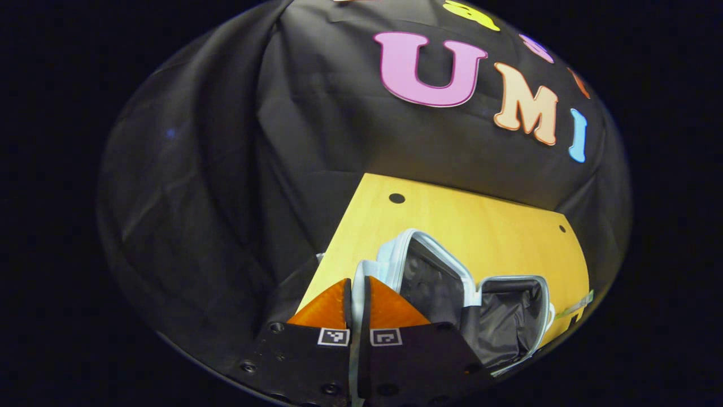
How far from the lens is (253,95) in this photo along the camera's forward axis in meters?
0.405

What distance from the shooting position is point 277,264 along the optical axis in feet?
2.428

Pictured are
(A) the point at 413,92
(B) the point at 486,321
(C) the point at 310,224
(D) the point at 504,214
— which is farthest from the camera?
(C) the point at 310,224

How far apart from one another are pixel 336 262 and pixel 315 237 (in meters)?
0.579

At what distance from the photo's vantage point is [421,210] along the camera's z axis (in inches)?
20.47

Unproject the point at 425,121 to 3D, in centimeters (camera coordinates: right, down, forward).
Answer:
(19.4, -29.9, 46.7)

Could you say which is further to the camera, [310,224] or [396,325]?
[310,224]

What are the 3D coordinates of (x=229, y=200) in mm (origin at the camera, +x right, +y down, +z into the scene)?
(-411, -27, 451)

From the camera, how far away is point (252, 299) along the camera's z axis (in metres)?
0.549

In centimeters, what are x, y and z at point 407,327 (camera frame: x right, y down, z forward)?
(2.2, 6.7, 6.8)

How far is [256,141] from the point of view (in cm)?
50.8

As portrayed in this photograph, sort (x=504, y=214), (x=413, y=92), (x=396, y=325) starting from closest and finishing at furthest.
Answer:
(x=396, y=325), (x=413, y=92), (x=504, y=214)

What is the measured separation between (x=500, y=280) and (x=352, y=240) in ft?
1.178

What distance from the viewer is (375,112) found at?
0.479 meters

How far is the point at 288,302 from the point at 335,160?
2.355 ft

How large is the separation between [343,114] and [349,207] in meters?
0.335

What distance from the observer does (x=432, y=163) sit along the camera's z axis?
0.569 meters

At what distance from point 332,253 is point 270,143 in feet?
1.618

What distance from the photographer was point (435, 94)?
1.271ft

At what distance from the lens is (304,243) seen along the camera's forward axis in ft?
2.907

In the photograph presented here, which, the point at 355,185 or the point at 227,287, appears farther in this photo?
the point at 355,185

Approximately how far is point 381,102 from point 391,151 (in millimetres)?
190

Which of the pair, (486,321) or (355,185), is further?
(355,185)
